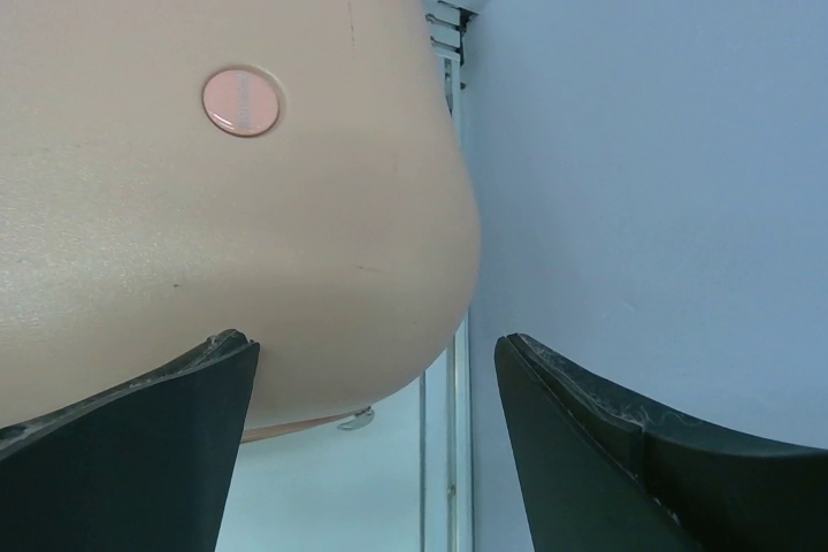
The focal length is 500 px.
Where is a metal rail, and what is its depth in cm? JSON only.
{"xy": [450, 437], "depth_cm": 43.7}
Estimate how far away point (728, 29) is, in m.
0.281
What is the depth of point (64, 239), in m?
0.142
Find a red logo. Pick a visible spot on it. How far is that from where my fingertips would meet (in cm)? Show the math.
Where the fingertips would meet: at (373, 336), depth ≈ 14.9 cm
Red logo: at (240, 101), depth ≈ 17.0 cm
Ahead = object depth - fingertip depth = 17.0 - 14.9 = 2.1 cm
Right of the fingertips ≈ -4.6 cm
Down from the fingertips ≈ -7.8 cm
Total distance = √(ahead² + right² + down²) = √(2.1² + (-4.6)² + (-7.8)²) = 9.3 cm
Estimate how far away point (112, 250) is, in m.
0.145
